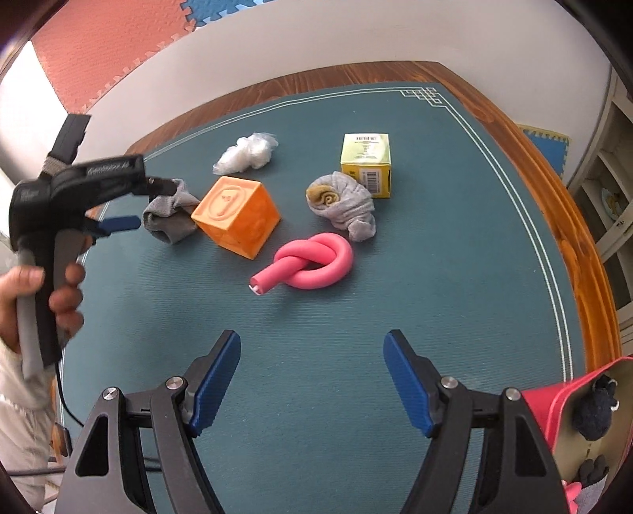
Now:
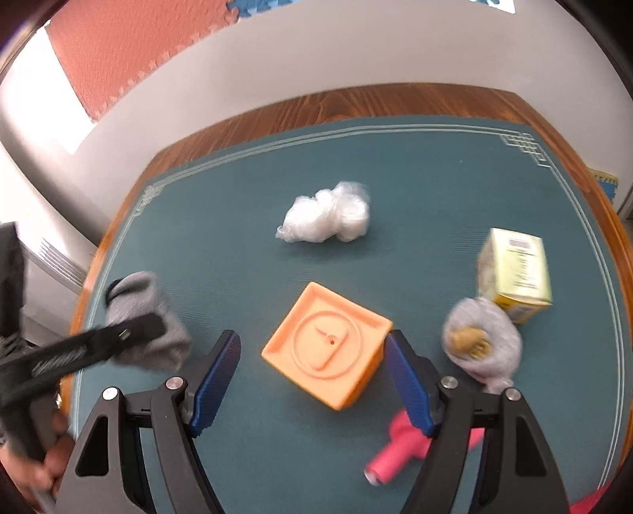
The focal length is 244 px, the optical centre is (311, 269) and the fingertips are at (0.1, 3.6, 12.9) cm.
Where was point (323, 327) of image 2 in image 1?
[225, 194]
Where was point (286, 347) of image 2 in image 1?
[205, 210]
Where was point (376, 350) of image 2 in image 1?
[251, 198]
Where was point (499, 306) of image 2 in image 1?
[347, 174]
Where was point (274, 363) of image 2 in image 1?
[197, 219]
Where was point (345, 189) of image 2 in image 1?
[257, 136]
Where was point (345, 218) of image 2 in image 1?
[254, 151]
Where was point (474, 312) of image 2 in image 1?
[325, 178]
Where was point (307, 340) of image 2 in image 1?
[216, 203]
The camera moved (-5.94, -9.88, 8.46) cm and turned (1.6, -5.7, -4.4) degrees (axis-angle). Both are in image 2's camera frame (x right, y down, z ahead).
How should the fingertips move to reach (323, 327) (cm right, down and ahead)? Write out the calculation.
Same point in image 1: (225, 194)
Lens distortion: too large to triangulate
Estimated depth ~ 12.9 cm
Right of the camera = (x - centre x) * depth / focal length = (323 - 311) * 12.9 / 244 = 0.6 cm
Down from the camera = (y - centre y) * depth / focal length = (327 - 269) * 12.9 / 244 = 3.1 cm
Offset = (right, down, depth) - fingertips = (0.6, 3.1, 12.9) - (0.1, 3.6, 12.9) = (0.5, -0.5, 0.0) cm
Between the fingers? yes
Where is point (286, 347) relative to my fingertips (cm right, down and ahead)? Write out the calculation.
Same point in image 1: (205, 210)
Lens distortion: too large to triangulate
Estimated depth ~ 13.1 cm
Right of the camera ~ -1.4 cm
Down from the camera ~ 4.4 cm
Offset = (right, down, depth) - fingertips = (-1.4, 4.4, 13.1) - (0.1, 3.6, 12.9) = (-1.5, 0.8, 0.2) cm
Between the fingers? yes
